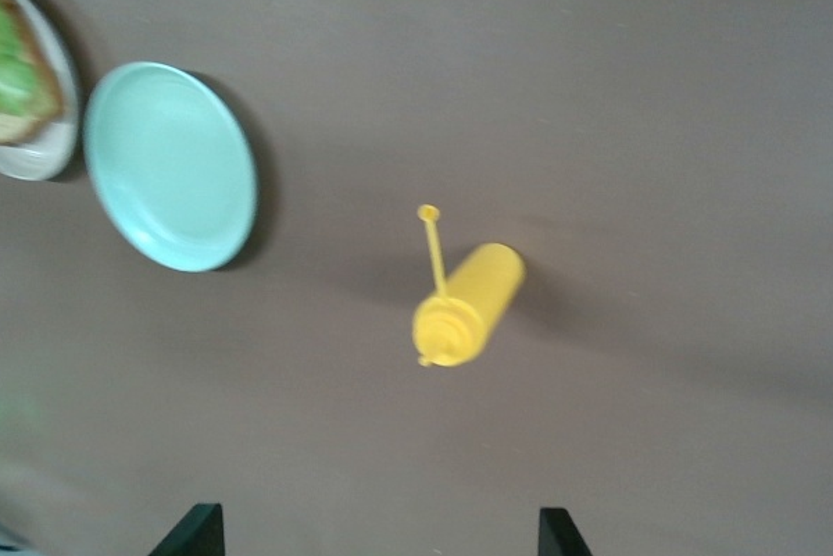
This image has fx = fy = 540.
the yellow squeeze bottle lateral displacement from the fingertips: 0.03 meters right
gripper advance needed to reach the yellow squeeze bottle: 0.18 meters
